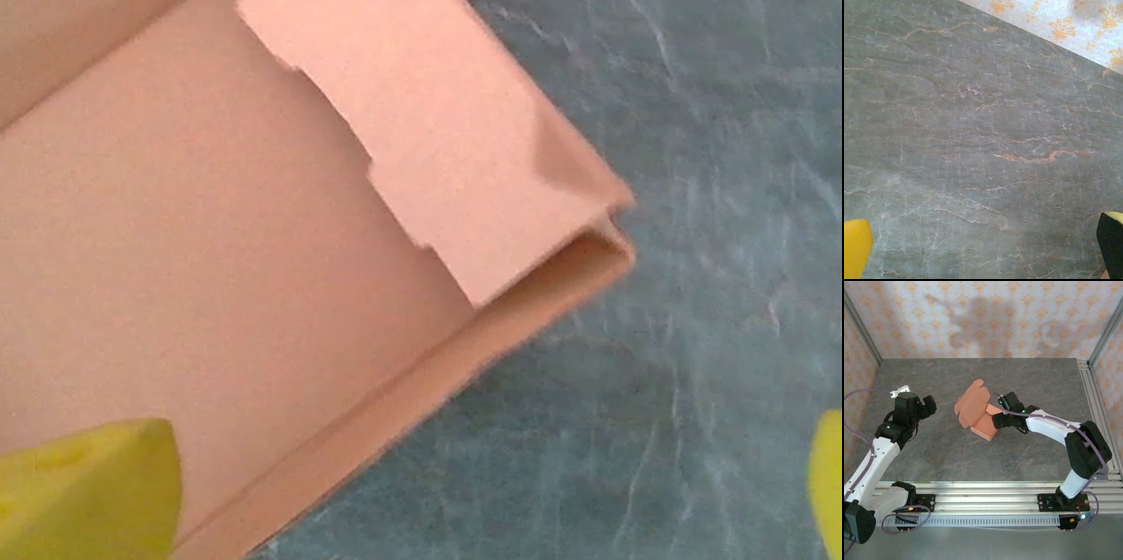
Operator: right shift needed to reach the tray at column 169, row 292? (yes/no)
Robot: No
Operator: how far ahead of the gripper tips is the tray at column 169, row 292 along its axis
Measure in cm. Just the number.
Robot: 6.1
